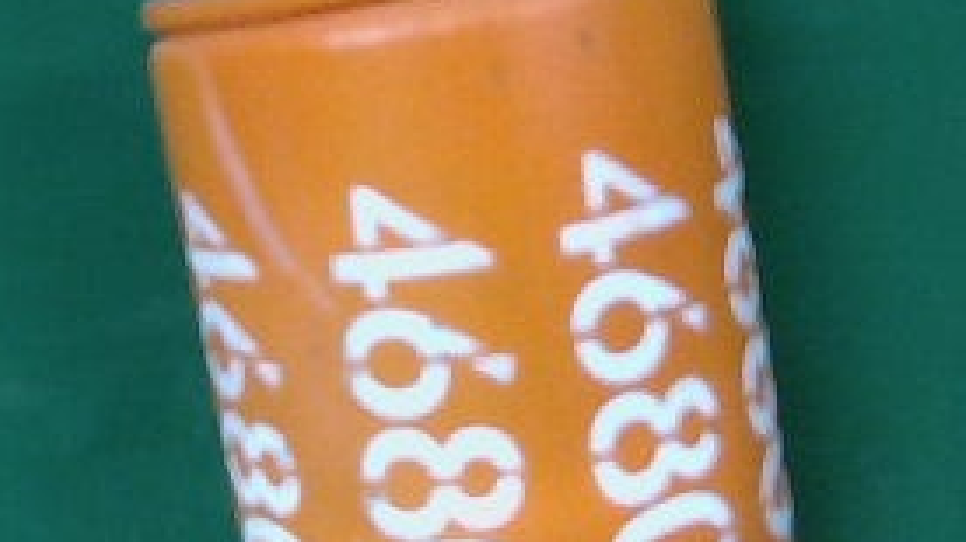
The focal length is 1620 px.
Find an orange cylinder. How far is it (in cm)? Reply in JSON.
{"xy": [463, 180], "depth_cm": 11.4}
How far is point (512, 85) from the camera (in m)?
0.11
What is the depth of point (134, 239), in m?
0.16
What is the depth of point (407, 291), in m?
0.12
